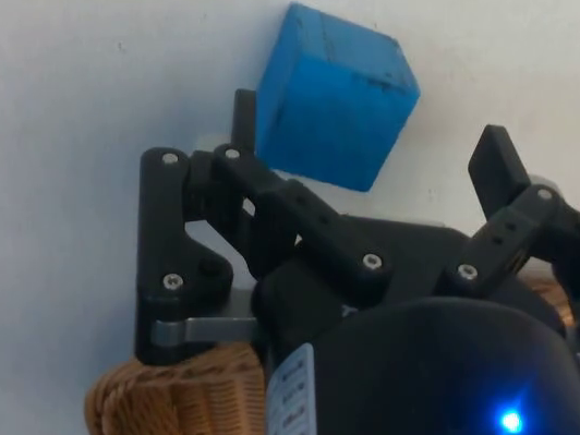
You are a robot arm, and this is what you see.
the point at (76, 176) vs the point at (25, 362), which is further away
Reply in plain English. The point at (25, 362) is farther.
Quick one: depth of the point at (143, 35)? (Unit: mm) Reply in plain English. Roughly 274mm from the viewpoint.
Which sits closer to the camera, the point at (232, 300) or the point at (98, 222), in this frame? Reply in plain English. The point at (232, 300) is closest.
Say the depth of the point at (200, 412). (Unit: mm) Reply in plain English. Roughly 403mm from the viewpoint.
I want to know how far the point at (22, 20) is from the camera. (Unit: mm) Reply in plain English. Looks like 267mm.
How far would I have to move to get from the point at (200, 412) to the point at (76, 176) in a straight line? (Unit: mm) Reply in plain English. approx 171mm
